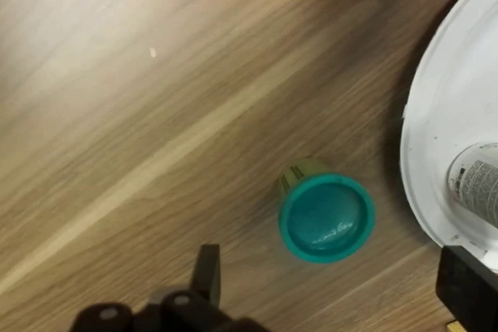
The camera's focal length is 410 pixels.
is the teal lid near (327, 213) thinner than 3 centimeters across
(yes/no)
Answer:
no
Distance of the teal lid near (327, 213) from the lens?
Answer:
8.6 inches
